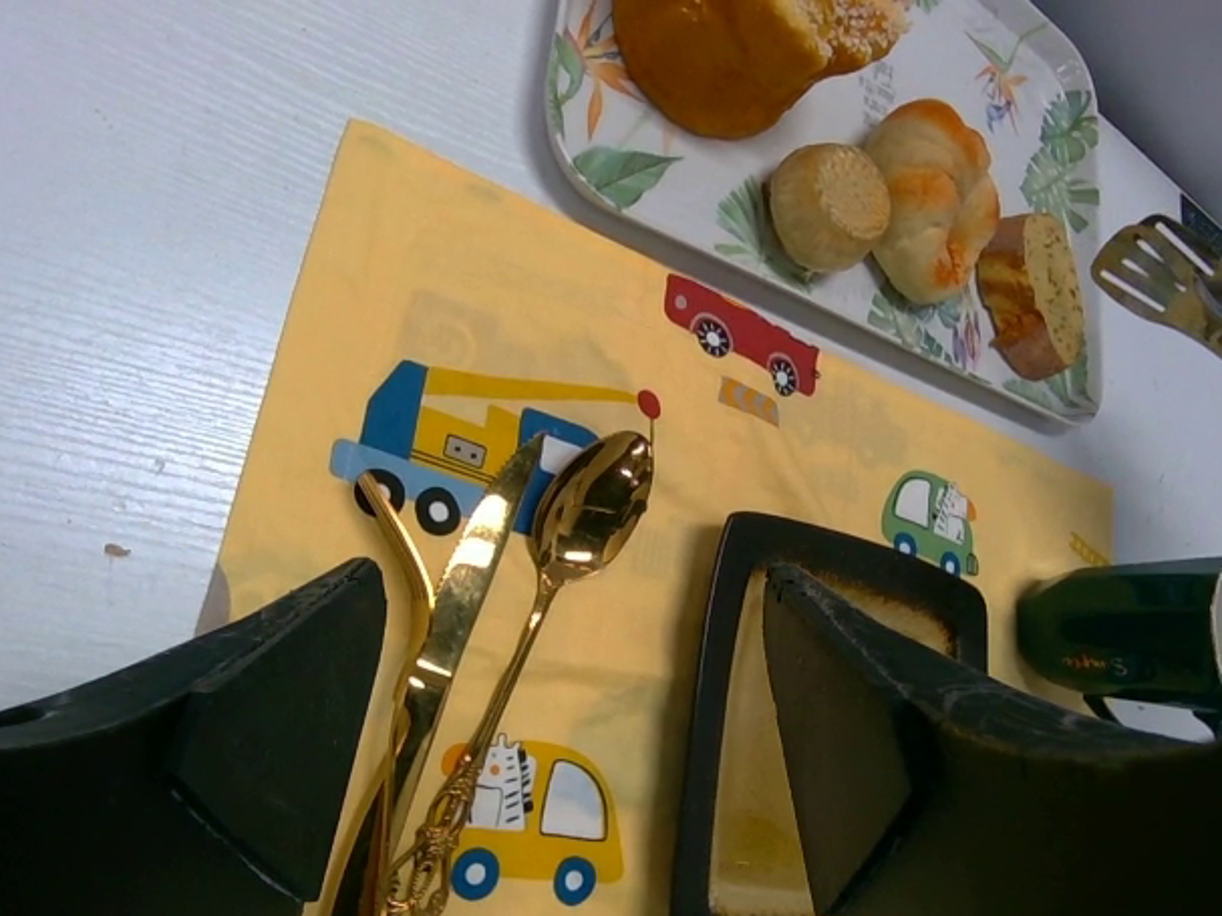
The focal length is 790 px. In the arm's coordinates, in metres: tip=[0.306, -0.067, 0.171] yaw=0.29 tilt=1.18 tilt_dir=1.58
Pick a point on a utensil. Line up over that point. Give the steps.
Utensil: pixel (594, 502)
Where the gripper would land: (339, 613)
Offset right in the picture ≈ 0.087 m
Offset up in the picture ≈ 0.045 m
Picture right, in the arm's axes = (cos(yaw), sin(yaw)) = (cos(0.29), sin(0.29)) = (0.958, 0.286)
Picture up, in the arm's axes = (-sin(yaw), cos(yaw)) = (-0.286, 0.958)
Move = offset right · picture right + offset up · picture up = 0.087 · (0.958, 0.286) + 0.045 · (-0.286, 0.958) = (0.070, 0.068) m
Goal = tip + move = (0.306, -0.067) + (0.070, 0.068) = (0.376, 0.001) m
Distance to move = √(0.070² + 0.068²) = 0.098 m
Lined up already (within 0.02 m)? 0.098 ≥ 0.02, so no
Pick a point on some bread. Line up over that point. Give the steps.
Bread: pixel (933, 162)
Where the gripper would land: (339, 613)
Offset right in the picture ≈ 0.272 m
Offset up in the picture ≈ 0.243 m
Picture right, in the arm's axes = (cos(yaw), sin(yaw)) = (cos(0.29), sin(0.29)) = (0.958, 0.286)
Picture up, in the arm's axes = (-sin(yaw), cos(yaw)) = (-0.286, 0.958)
Move = offset right · picture right + offset up · picture up = 0.272 · (0.958, 0.286) + 0.243 · (-0.286, 0.958) = (0.191, 0.311) m
Goal = tip + move = (0.306, -0.067) + (0.191, 0.311) = (0.497, 0.244) m
Distance to move = √(0.191² + 0.311²) = 0.365 m
Lined up already (within 0.02 m)? 0.365 ≥ 0.02, so no
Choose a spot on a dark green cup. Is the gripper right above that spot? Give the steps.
Dark green cup: pixel (1140, 633)
Where the gripper would land: (339, 613)
Offset right in the picture ≈ 0.401 m
Offset up in the picture ≈ -0.001 m
Picture right, in the arm's axes = (cos(yaw), sin(yaw)) = (cos(0.29), sin(0.29)) = (0.958, 0.286)
Picture up, in the arm's axes = (-sin(yaw), cos(yaw)) = (-0.286, 0.958)
Move = offset right · picture right + offset up · picture up = 0.401 · (0.958, 0.286) + (-0.001) · (-0.286, 0.958) = (0.384, 0.114) m
Goal = tip + move = (0.306, -0.067) + (0.384, 0.114) = (0.690, 0.047) m
Distance to move = √(0.384² + 0.114²) = 0.401 m
Lined up (within 0.02 m)? 0.401 ≥ 0.02, so no
